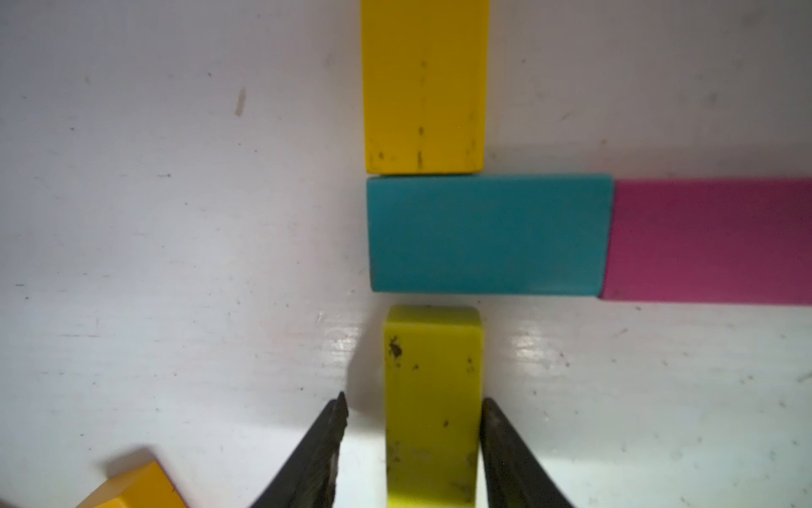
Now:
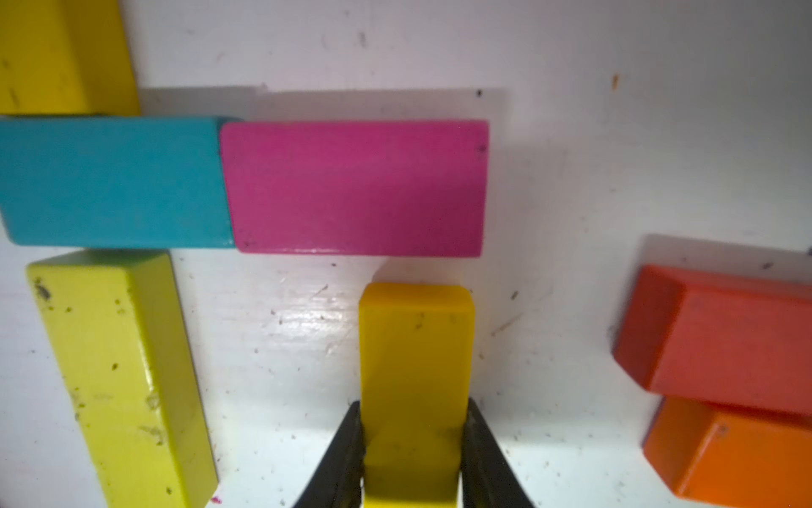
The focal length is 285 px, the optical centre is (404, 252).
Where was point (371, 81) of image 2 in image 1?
[714, 135]
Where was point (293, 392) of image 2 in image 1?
[565, 436]
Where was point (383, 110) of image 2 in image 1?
[720, 160]
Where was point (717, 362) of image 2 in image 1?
out of view
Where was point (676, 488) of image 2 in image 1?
out of view
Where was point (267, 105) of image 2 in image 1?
[605, 160]
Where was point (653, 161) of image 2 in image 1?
out of view
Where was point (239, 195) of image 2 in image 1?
[618, 245]
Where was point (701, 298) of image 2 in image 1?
out of view
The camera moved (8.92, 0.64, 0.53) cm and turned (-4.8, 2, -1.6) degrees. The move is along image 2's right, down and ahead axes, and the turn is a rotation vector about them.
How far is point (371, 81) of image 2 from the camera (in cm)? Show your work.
Same point in image 1: (714, 135)
Lens distortion: small, but non-square pixels can throw off triangulation
Depth by eye: about 7.1 cm
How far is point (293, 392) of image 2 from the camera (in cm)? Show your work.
Same point in image 1: (565, 436)
Lens distortion: small, but non-square pixels can throw off triangulation
Depth by eye: about 10.0 cm
